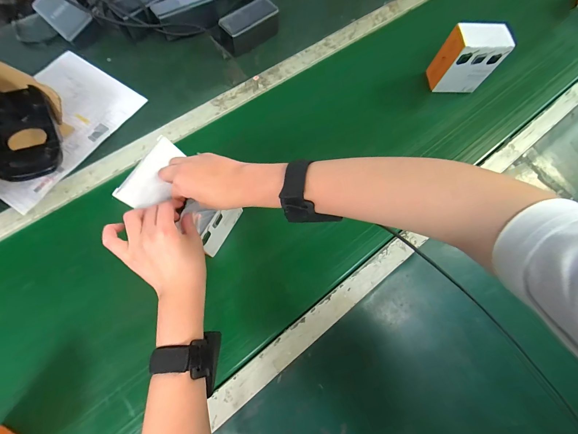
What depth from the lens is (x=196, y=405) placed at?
250 millimetres

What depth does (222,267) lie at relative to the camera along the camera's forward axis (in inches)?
17.56

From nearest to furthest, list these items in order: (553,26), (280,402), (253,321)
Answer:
1. (280,402)
2. (253,321)
3. (553,26)

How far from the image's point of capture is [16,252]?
42.4cm

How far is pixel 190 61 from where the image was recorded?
0.579 metres

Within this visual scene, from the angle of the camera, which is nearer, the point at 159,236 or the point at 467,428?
the point at 159,236

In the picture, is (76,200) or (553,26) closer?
(76,200)

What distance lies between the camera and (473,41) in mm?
484

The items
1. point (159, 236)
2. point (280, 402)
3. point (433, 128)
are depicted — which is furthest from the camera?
point (433, 128)

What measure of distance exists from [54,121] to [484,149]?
31.28 inches

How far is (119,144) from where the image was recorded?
0.498 m

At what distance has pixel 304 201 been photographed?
0.839ft

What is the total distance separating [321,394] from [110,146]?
56.3 centimetres

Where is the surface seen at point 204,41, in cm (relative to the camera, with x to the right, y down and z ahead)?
(-18.9, -39.5, 59.3)

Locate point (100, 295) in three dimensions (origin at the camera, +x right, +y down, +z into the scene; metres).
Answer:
(-0.306, 0.128, 0.428)

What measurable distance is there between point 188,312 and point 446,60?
0.661 meters

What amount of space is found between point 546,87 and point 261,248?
75.0 cm

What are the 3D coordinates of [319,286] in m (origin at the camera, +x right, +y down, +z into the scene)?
(0.052, 0.120, 0.451)

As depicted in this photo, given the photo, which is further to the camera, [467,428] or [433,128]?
[433,128]

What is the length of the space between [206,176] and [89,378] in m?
0.361

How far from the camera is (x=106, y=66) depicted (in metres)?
0.541

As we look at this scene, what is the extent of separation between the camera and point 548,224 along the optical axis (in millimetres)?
159

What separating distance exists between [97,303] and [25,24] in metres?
0.613
